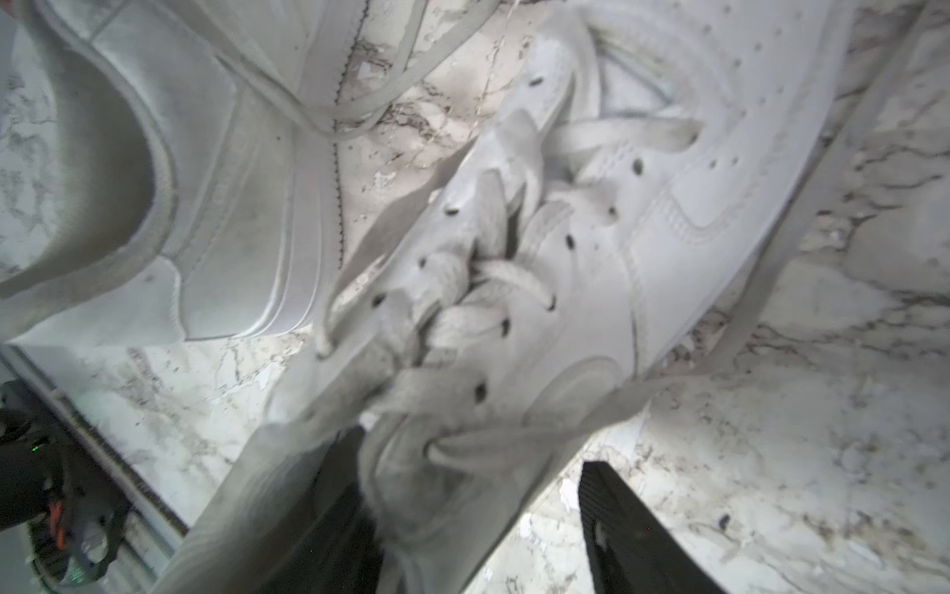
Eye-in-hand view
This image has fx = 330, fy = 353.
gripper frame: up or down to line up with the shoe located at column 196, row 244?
up

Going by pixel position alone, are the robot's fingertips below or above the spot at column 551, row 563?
above

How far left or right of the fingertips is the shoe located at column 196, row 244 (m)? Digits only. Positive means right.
-0.106

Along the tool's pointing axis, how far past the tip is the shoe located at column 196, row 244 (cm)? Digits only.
5.5

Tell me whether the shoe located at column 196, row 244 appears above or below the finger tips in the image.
above

